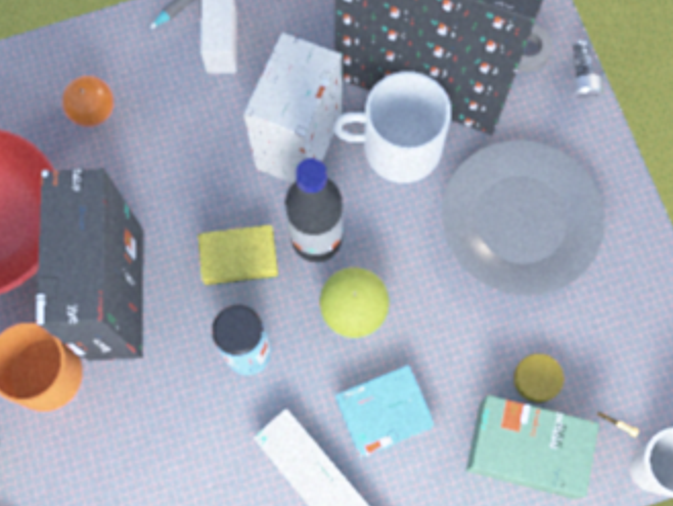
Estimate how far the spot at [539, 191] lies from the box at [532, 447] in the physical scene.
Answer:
0.3 metres or so.
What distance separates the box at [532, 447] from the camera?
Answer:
It's roughly 1.1 metres from the lens.
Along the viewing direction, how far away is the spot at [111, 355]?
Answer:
About 1.2 metres.
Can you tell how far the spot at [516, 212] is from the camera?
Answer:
The depth is 1.3 metres.
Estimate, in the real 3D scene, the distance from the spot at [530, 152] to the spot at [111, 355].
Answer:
Around 0.5 metres, point to point.
